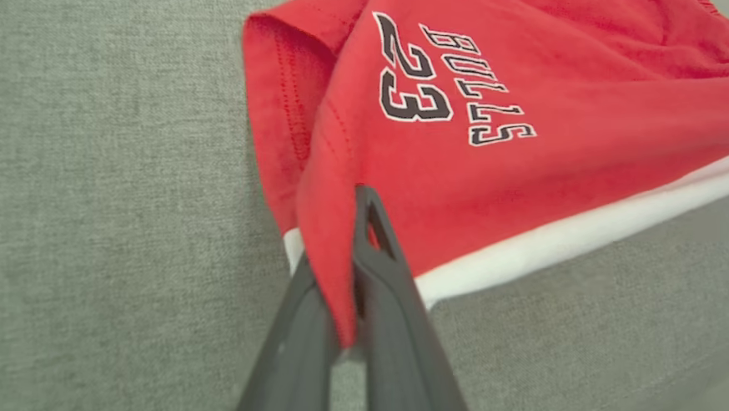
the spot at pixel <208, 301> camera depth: 12 centimetres
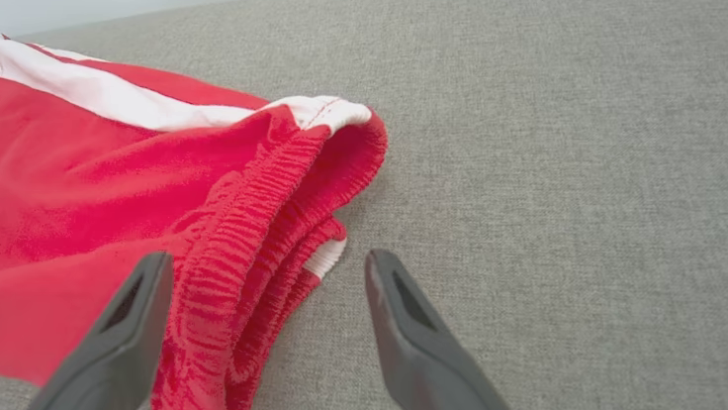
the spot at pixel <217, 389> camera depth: 12 centimetres
